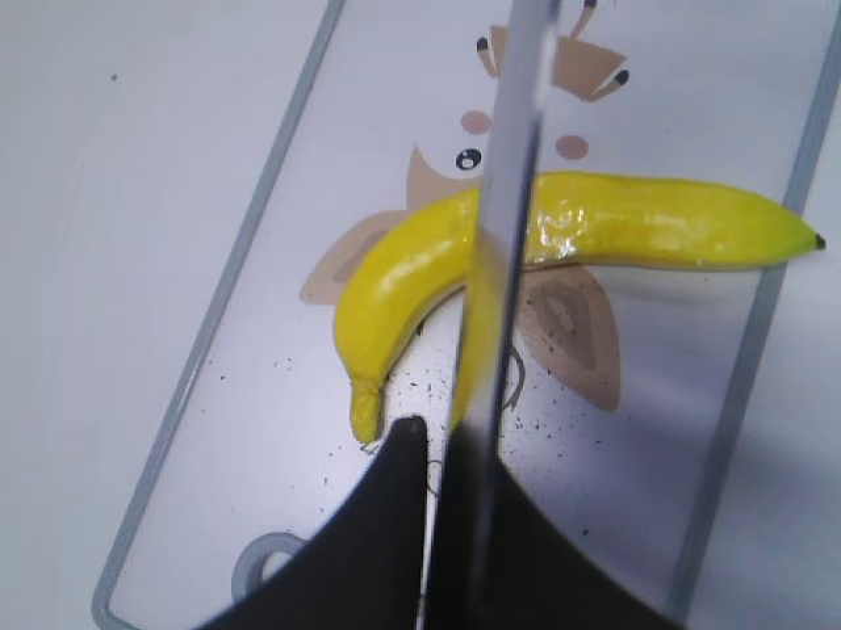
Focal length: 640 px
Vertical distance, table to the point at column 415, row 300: 3.0 centimeters.
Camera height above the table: 26.7 centimeters.
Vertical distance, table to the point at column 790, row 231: 2.9 centimeters.
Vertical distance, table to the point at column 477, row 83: 0.0 centimeters.
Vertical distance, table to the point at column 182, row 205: 0.0 centimeters.
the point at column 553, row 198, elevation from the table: 3.5 centimeters.
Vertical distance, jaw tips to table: 14.4 centimeters.
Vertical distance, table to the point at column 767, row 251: 2.9 centimeters.
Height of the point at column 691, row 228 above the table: 3.4 centimeters.
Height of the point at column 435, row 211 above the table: 3.7 centimeters.
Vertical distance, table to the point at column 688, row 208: 3.5 centimeters.
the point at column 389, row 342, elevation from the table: 2.6 centimeters.
